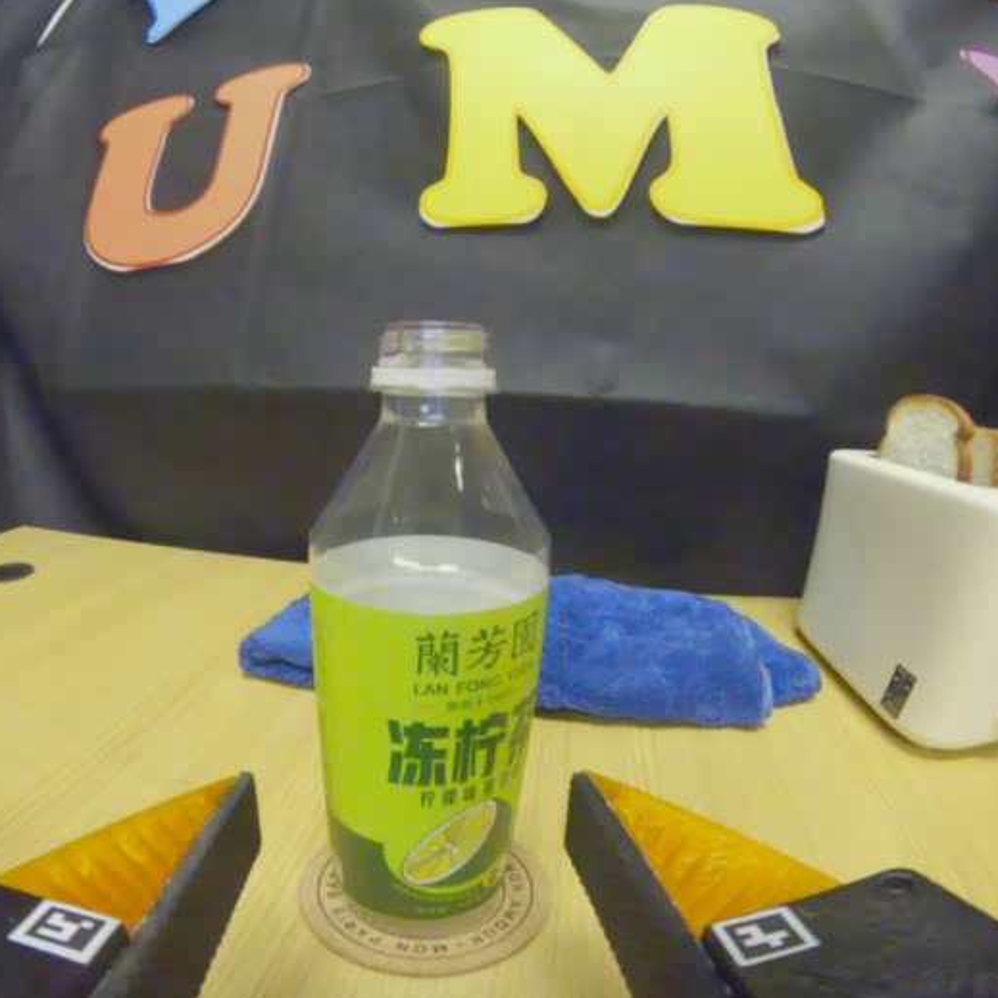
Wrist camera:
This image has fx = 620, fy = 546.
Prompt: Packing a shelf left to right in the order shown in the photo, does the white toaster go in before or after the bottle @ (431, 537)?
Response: after

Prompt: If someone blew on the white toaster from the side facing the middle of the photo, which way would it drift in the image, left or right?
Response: right

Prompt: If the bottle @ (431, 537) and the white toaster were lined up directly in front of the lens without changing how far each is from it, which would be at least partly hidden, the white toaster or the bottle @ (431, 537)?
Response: the white toaster

